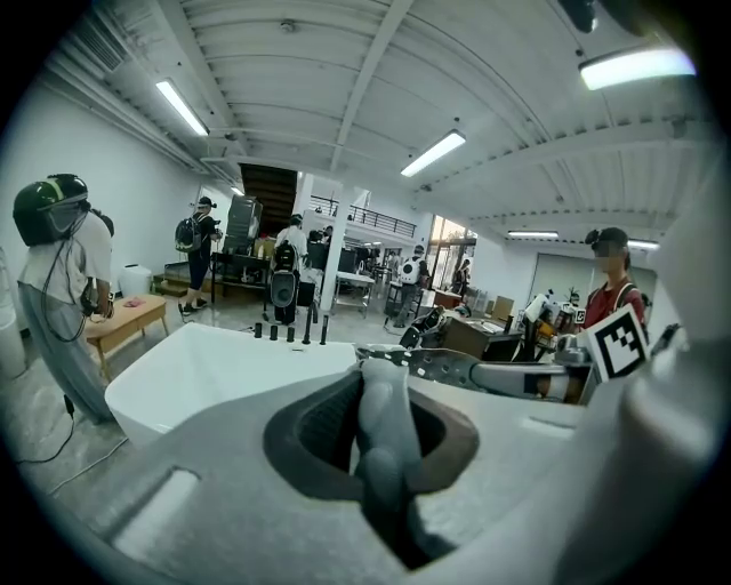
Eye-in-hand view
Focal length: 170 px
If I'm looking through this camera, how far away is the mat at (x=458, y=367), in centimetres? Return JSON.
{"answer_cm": 18.8}
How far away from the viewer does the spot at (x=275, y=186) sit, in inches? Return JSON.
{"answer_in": 137.6}
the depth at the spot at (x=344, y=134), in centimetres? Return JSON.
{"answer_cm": 181.8}
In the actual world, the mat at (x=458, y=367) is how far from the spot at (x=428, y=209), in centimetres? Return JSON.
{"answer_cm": 439.1}
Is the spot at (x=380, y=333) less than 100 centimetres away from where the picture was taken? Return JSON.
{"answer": false}
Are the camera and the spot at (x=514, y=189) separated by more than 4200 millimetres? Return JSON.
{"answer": false}
